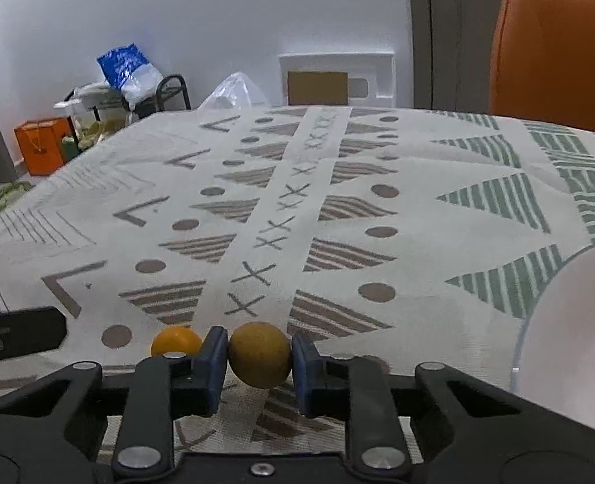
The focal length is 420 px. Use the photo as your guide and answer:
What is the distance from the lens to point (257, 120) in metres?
0.415

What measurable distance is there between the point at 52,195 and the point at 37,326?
0.253 metres

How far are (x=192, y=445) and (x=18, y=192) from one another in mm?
2536

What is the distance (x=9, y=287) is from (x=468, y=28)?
5.144 ft

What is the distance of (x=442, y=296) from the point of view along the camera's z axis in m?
0.195

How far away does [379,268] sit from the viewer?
216mm

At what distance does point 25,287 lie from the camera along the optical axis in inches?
8.96

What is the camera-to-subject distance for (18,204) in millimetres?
335

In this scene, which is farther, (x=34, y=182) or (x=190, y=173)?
(x=34, y=182)

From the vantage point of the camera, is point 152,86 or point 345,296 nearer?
point 345,296

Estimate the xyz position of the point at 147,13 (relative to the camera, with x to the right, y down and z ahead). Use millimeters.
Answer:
(-657, -1035, 1584)

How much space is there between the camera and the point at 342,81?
1.516 m

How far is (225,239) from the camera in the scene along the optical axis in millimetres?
249

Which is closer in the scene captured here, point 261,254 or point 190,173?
point 261,254

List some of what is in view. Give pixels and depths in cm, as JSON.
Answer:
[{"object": "white plate", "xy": [586, 316], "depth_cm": 14.3}, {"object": "small orange", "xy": [175, 341], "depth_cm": 13.4}, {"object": "yellow-brown round fruit", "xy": [260, 354], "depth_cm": 12.6}]

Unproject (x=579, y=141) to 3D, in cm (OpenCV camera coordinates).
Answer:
(27.0, -9.3, 32.1)

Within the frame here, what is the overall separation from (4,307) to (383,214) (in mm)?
249

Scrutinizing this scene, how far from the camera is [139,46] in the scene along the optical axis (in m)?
1.698
